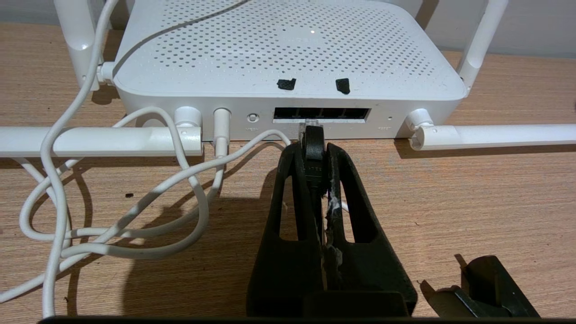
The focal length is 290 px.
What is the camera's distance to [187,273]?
123mm

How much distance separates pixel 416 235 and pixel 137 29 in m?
0.189

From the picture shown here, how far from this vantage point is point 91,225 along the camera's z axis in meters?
0.130

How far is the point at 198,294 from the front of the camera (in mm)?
119

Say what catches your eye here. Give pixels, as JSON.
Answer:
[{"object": "ethernet cable", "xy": [313, 137]}]

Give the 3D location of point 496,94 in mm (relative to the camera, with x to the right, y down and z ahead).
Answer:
(175, -59, 242)

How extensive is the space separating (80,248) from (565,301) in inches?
8.64

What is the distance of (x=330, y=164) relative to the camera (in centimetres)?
10.7

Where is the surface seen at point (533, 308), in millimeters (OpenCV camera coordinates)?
(97, 56, 113)

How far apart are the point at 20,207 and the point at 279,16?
0.174 m

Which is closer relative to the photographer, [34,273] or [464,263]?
[34,273]

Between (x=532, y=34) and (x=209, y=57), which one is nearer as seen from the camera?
(x=209, y=57)

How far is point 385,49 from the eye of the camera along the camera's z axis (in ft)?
0.609

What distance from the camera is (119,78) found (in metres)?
0.140

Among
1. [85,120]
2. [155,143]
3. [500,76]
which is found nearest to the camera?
[155,143]

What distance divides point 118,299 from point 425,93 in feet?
0.591

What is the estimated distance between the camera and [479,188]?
0.175 m

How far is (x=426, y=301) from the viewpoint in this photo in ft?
0.429
